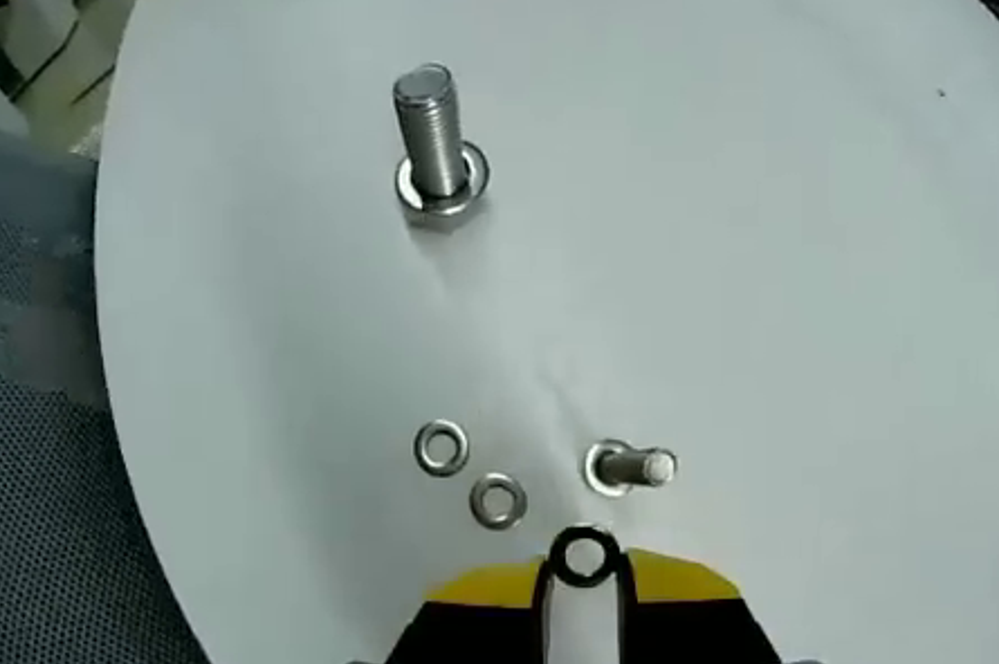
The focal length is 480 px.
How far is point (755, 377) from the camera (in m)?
0.179
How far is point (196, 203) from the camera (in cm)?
17.1
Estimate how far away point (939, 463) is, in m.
0.182
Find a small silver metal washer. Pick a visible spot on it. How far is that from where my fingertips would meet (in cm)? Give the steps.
Where the fingertips would meet: pixel (605, 542), depth ≈ 12.8 cm
Small silver metal washer: pixel (443, 427), depth ≈ 16.1 cm
Forward = object depth − fingertip depth = 16.1 − 12.8 = 3.3 cm
Right of the fingertips ≈ -5.4 cm
Down from the fingertips ≈ -2.8 cm
Distance = √(forward² + right² + down²) = √(3.3² + (-5.4)² + (-2.8)²) = 6.9 cm
